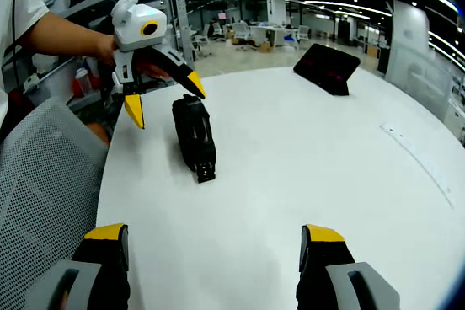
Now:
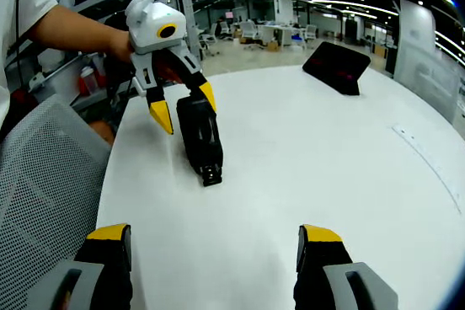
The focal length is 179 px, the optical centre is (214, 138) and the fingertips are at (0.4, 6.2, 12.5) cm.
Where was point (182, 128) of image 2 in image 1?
[177, 128]
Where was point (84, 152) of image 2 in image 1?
[82, 152]
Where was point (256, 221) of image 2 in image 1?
[250, 217]
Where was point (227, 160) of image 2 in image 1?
[220, 159]
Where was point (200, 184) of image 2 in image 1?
[194, 181]
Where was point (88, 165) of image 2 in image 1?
[86, 165]
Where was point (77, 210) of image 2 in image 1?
[75, 209]
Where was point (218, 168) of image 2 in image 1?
[211, 165]
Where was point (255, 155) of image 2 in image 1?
[247, 154]
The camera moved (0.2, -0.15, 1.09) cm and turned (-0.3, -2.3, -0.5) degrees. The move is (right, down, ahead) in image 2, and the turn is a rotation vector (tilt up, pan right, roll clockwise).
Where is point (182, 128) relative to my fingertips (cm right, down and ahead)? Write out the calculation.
In image 1: (177, 128)
Lens distortion: small
Corrected for the turn = (177, 128) rotated by (0.3, 2.3, 0.5) degrees = (185, 127)
Disparity in x = 185 - 182 = 3 px, too small to triangulate
Depth ~ 22.2 cm
Right of the camera = (x - centre x) * depth / focal length = (182 - 214) * 22.2 / 179 = -4.0 cm
Down from the camera = (y - centre y) * depth / focal length = (128 - 138) * 22.2 / 179 = -1.2 cm
From the fingertips = (right, down, depth) - fingertips = (-4.0, -1.2, 22.2) - (0.4, 6.2, 12.5) = (-4.4, -7.4, 9.7) cm
Between the fingers? no
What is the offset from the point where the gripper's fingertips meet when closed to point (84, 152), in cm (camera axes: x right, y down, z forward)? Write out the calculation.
In image 1: (82, 152)
Lens distortion: too large to triangulate
Depth ~ 25.1 cm
Right of the camera ~ -22.7 cm
Down from the camera ~ 2.4 cm
From the fingertips = (right, down, depth) - fingertips = (-22.7, 2.4, 25.1) - (0.4, 6.2, 12.5) = (-23.1, -3.8, 12.6) cm
Between the fingers? no
